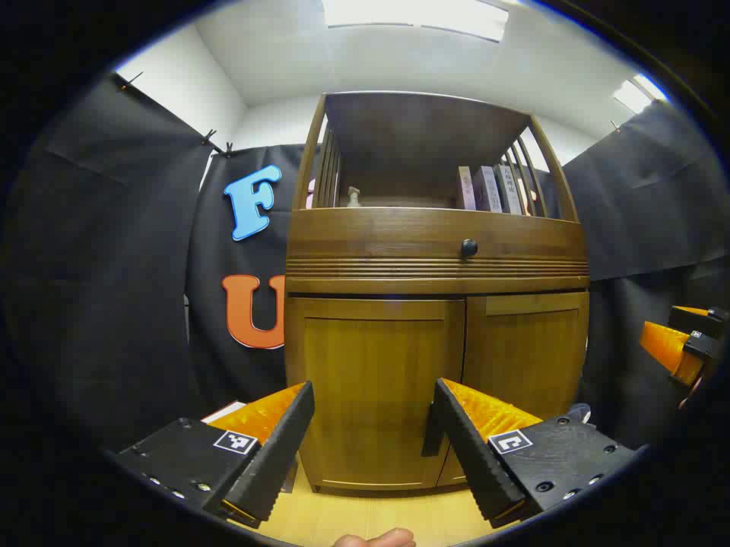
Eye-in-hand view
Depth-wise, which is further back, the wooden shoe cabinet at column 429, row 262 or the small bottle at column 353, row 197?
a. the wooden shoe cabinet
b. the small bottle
b. the small bottle
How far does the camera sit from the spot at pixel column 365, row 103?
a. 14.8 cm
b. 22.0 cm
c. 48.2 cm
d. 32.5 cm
c. 48.2 cm
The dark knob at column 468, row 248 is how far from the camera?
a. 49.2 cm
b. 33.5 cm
b. 33.5 cm
